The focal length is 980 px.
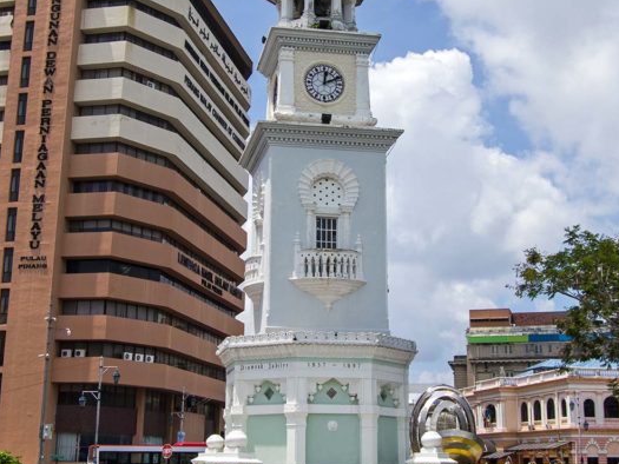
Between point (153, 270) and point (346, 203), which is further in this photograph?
point (153, 270)

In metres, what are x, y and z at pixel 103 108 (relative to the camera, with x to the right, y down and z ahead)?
(-15.09, -9.02, 71.57)

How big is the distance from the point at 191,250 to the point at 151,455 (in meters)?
20.9

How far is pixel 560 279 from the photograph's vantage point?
108ft

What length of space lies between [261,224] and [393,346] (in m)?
7.54

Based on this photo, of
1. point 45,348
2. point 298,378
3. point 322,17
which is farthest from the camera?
point 45,348

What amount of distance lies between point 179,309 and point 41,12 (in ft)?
79.2

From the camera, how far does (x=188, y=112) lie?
76437 millimetres

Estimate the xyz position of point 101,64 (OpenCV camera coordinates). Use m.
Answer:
(-15.16, -12.28, 71.39)

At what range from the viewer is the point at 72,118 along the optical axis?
70739 mm

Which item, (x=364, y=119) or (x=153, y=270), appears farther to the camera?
(x=153, y=270)

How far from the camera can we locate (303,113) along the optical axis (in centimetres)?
3936

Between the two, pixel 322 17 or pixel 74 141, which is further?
pixel 74 141

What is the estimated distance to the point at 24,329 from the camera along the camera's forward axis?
67.0 meters

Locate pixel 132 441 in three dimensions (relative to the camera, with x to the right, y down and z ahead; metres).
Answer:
(-12.26, 14.49, 68.70)

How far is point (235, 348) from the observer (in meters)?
36.3

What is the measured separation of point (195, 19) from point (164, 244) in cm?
1933

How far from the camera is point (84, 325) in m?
67.7

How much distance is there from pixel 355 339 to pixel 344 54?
40.4 ft

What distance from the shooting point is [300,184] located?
38.4m

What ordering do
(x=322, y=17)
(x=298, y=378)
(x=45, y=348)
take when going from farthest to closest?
(x=45, y=348)
(x=322, y=17)
(x=298, y=378)

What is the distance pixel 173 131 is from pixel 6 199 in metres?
13.6

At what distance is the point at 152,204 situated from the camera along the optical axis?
71.7m
